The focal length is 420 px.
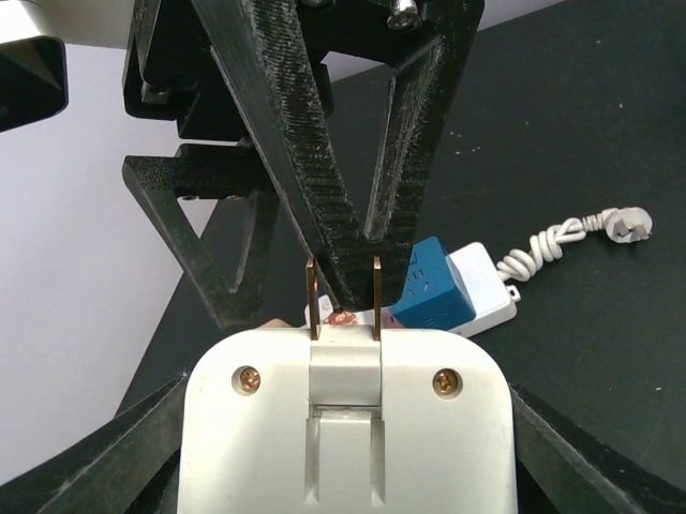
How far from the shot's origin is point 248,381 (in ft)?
0.28

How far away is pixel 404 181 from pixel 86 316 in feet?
2.21

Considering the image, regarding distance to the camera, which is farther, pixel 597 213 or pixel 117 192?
pixel 117 192

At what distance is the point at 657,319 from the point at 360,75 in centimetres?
60.5

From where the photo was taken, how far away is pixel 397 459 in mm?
77

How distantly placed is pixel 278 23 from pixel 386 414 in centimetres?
7.3

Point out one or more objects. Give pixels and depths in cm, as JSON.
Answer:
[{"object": "plug", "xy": [343, 428], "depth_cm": 8.0}]

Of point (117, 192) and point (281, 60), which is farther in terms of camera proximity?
point (117, 192)

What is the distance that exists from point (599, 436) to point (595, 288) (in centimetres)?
12.2

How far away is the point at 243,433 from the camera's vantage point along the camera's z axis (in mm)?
80

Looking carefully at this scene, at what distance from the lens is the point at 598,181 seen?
41.1cm

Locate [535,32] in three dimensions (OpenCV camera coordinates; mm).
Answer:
(265, -315, 575)

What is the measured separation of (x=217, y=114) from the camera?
15.9cm

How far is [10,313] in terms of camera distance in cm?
54.8

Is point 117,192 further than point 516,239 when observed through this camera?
Yes

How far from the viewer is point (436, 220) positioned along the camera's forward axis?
0.49 metres

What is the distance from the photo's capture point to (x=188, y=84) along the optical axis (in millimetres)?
125

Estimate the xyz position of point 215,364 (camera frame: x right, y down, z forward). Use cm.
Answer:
(-2.6, 2.1, 8.5)
